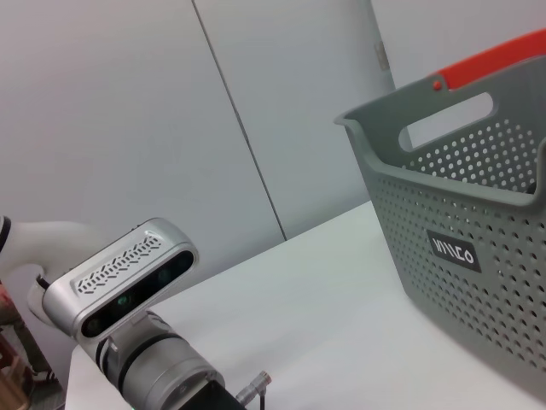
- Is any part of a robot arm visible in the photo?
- Yes, it is.
- Distance from camera to the point at [352, 260] minus distance to the storage bin seen at [460, 231]: what is it in cm? Format: JSON
- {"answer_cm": 33.1}
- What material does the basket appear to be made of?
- It appears to be plastic.
- Which of the point at [526, 202] and the point at [174, 38] is at the greater distance from the camera? Format: JSON
- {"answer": "point at [174, 38]"}
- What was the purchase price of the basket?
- The photo does not show what the basket cost, so I cannot tell.
- the depth at the point at [448, 369] in cm? Format: JSON
- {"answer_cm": 41.5}
